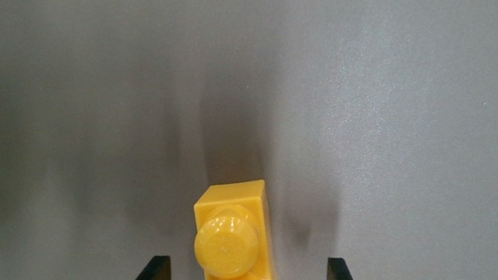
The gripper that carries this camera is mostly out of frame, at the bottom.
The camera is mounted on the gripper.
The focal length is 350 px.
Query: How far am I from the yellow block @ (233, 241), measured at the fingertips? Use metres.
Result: 0.037 metres away.
